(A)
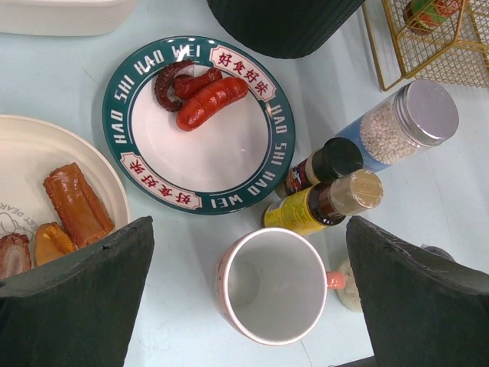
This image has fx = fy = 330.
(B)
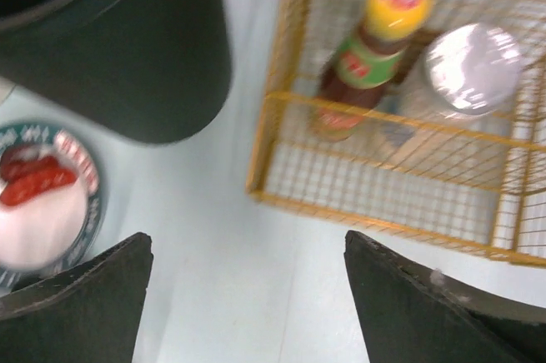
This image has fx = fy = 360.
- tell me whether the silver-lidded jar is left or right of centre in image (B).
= right
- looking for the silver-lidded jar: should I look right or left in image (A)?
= right
